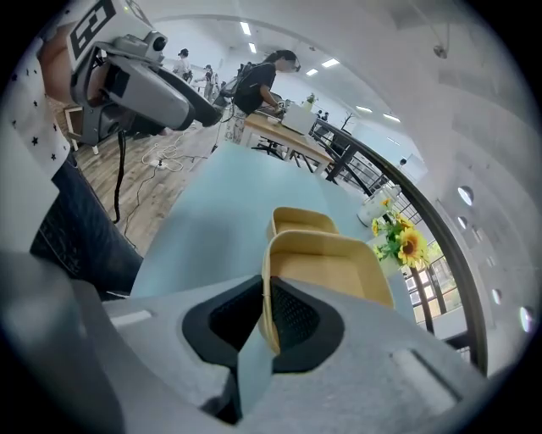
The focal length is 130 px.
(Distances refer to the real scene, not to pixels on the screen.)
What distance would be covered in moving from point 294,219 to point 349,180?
387.4 centimetres

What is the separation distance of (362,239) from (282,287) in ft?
1.401

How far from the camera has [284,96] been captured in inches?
157.29

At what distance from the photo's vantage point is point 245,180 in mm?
332

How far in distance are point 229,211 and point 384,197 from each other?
1.690 ft

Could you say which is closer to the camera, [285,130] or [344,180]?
[285,130]

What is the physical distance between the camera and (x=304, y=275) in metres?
0.141

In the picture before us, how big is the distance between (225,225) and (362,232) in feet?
1.522

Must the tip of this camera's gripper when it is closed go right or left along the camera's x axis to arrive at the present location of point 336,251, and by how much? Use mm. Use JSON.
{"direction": "right", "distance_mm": 95}

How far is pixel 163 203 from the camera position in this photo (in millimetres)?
930

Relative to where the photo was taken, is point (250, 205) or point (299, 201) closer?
point (250, 205)

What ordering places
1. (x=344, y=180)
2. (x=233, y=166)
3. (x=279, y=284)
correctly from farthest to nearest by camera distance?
1. (x=344, y=180)
2. (x=233, y=166)
3. (x=279, y=284)

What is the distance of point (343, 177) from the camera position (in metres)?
3.221

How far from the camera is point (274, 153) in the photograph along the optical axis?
7.584 ft

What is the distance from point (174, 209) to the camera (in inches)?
7.85

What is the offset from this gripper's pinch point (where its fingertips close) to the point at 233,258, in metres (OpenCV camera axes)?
(-0.049, 0.019, 0.086)

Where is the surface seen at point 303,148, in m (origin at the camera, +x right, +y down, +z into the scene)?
(0.278, -0.511, 0.935)

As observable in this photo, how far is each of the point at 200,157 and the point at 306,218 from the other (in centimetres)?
181.6

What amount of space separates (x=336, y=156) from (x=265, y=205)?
121.2 cm

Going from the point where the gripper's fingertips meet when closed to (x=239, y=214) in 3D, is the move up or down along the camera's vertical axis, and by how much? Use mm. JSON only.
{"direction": "up", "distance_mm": 49}

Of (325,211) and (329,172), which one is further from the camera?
(329,172)

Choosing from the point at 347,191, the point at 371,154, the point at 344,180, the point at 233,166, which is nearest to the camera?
the point at 233,166

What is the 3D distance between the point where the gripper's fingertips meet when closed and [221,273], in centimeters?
9.5

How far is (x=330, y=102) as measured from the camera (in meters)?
3.878

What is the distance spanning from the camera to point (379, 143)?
139.95 inches

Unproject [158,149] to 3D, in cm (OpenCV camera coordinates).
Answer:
(-150.8, -86.9, 131.7)

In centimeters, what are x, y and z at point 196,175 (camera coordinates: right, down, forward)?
(-17.2, -8.8, 27.2)
